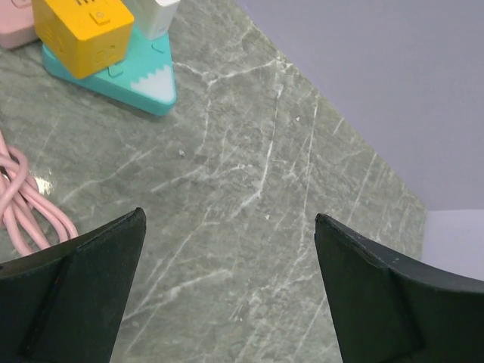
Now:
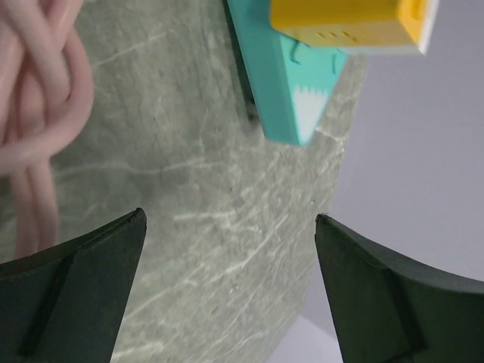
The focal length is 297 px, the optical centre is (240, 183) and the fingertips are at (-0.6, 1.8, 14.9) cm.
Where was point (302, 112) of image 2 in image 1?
[150, 91]
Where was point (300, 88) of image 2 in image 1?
[136, 81]
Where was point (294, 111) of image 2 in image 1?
[143, 94]
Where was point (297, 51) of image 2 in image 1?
[111, 71]
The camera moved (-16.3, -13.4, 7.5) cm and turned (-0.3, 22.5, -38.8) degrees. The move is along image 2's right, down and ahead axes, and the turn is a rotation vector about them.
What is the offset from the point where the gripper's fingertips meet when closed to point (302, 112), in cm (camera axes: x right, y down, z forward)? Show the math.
Match in image 1: (150, 91)
Lens distortion: small
With the camera's turn undone = (150, 91) rotated by (0.3, -22.5, 38.8) degrees = (109, -10)
Shift in x = 109 - 302 = -193 px
Pixels from centre = 109 - 240 = -131 px
Depth = (focal length * move right - pixels from centre * move ahead) / shift = (297 * (-16.3) - (-131) * 7.5) / (-193) = (-4841.1 - (-982.5)) / (-193) = -3858.6 / (-193) = 20.0 cm
Right of the camera = (x - centre x) * depth / focal length = (302 - 240) * 20.0 / 297 = 4.2 cm
Down from the camera = (y - centre y) * depth / focal length = (112 - 183) * 20.0 / 297 = -4.8 cm
From the fingertips = (right, down, depth) - fingertips = (4.2, -4.8, 20.0) - (-0.6, 1.8, 14.9) = (4.8, -6.6, 5.1) cm
Between the fingers? no
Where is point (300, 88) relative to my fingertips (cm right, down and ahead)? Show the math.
Match in image 1: (136, 81)
Lens distortion: small
With the camera's turn undone = (136, 81) rotated by (0.3, -22.5, 38.8) degrees = (103, -33)
Shift in x = 103 - 300 = -197 px
Pixels from centre = 103 - 240 = -137 px
Depth = (focal length * move right - pixels from centre * move ahead) / shift = (297 * (-16.3) - (-137) * 7.5) / (-197) = (-4841.1 - (-1027.5)) / (-197) = -3813.6 / (-197) = 19.4 cm
Right of the camera = (x - centre x) * depth / focal length = (300 - 240) * 19.4 / 297 = 3.9 cm
Down from the camera = (y - centre y) * depth / focal length = (88 - 183) * 19.4 / 297 = -6.2 cm
From the fingertips = (right, down, depth) - fingertips = (3.9, -6.2, 19.4) - (-0.6, 1.8, 14.9) = (4.5, -8.0, 4.5) cm
Between the fingers? no
